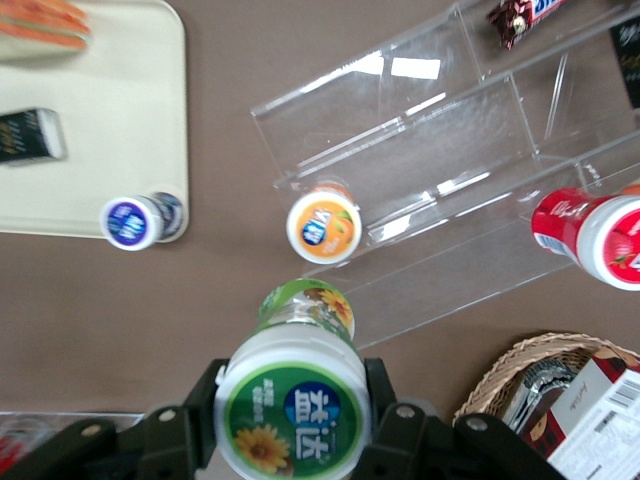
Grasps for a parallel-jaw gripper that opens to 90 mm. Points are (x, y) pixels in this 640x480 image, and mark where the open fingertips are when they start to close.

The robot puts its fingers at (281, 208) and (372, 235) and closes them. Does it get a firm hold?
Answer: Yes

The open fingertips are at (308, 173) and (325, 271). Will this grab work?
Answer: Yes

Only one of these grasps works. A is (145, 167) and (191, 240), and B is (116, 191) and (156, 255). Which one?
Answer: B

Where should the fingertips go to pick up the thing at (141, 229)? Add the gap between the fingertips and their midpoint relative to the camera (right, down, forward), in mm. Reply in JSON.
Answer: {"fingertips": [[129, 185], [156, 252]], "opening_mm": 77, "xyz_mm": [-195, -23, 414]}

